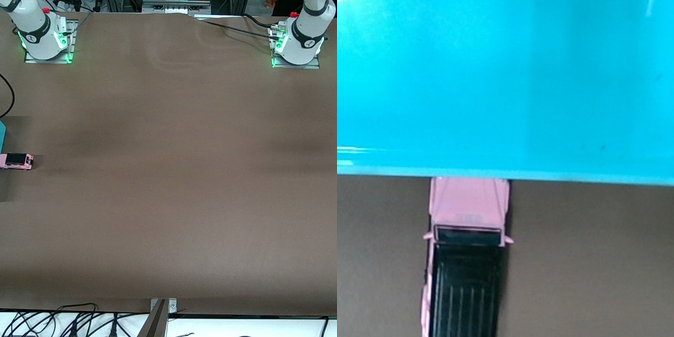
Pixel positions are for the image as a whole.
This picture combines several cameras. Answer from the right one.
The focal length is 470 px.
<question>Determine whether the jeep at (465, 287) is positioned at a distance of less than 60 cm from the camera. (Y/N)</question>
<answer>Y</answer>
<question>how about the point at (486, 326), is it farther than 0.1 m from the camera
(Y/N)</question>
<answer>Y</answer>
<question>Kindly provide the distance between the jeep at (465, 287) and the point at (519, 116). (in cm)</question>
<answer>11.9 cm</answer>
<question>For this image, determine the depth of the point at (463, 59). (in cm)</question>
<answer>30.8 cm</answer>
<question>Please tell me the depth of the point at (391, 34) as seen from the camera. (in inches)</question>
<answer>11.9 in</answer>
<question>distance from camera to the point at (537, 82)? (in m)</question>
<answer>0.316 m</answer>
